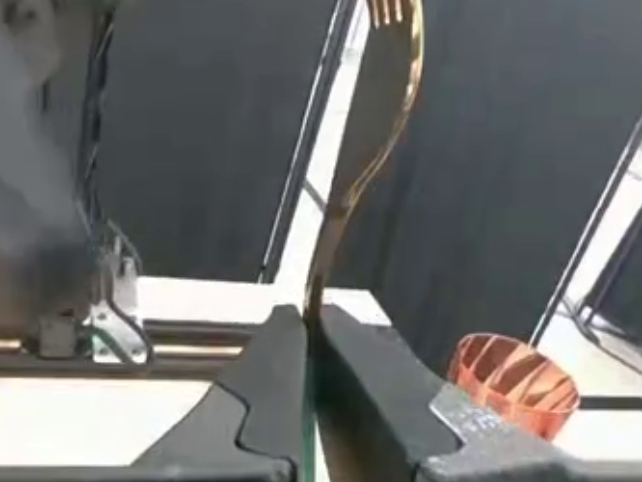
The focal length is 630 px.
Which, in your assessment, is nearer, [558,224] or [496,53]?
[496,53]

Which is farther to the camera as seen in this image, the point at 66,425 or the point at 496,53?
the point at 496,53

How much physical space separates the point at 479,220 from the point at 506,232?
3.93 inches

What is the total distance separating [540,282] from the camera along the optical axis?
1.929 metres

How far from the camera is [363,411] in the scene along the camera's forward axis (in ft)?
0.241

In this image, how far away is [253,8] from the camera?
1.287 m

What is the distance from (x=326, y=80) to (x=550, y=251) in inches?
34.56

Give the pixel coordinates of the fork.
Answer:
[376,45]

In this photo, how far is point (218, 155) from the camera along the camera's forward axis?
142.1cm

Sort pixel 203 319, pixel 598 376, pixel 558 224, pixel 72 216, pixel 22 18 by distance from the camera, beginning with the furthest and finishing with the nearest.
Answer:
pixel 598 376 → pixel 558 224 → pixel 203 319 → pixel 22 18 → pixel 72 216

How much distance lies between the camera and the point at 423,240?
174.3cm

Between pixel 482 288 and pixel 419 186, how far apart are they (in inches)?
16.36

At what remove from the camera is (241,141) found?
142.7 centimetres

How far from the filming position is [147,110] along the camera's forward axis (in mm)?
1306

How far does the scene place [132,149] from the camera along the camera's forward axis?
4.370 feet

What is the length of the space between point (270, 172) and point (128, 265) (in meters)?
0.816

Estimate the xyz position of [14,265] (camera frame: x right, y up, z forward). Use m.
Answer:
(-0.031, -0.003, 0.060)

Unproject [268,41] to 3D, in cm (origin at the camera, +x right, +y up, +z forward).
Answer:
(-11.5, 43.3, 133.5)
